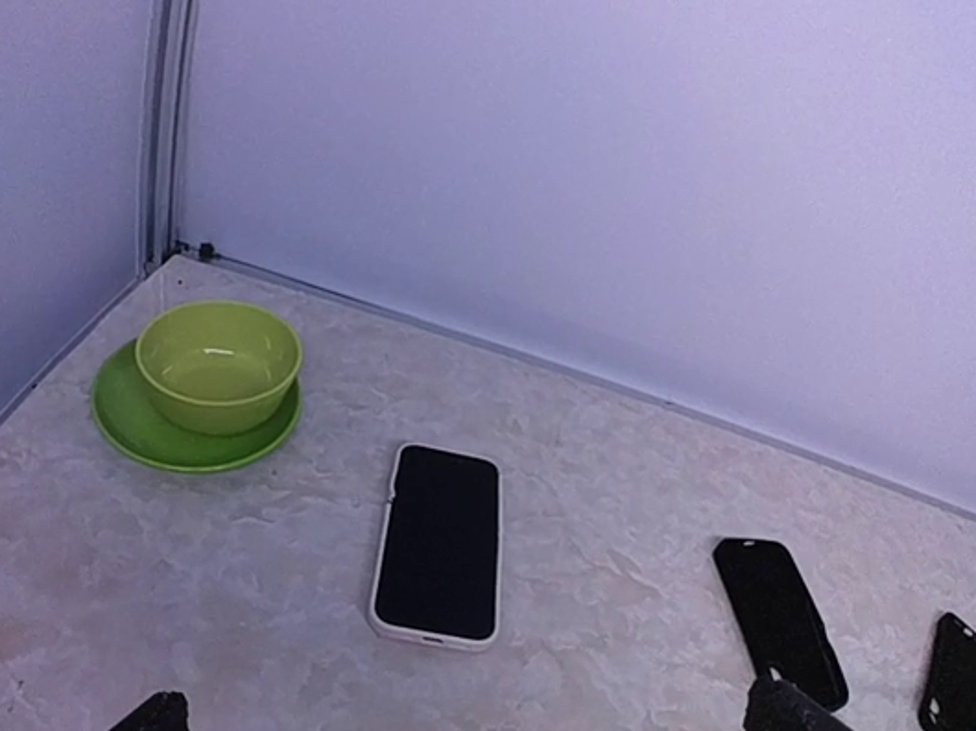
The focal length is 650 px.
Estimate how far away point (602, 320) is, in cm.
60.0
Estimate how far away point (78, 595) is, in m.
0.309
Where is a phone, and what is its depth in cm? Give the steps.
Pixel: (436, 578)
Opposite edges: (382, 537), (499, 558)
Span in pixels = √((499 − 382)² + (558 − 537)²) = 119 px
Real span ≈ 7.3 cm
Distance from the camera = focal length × real span ÷ span in pixels = 650 × 7.3 ÷ 119 = 39.9 cm
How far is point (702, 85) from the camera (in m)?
0.455
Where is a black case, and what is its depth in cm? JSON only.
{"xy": [781, 624], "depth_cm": 42.0}
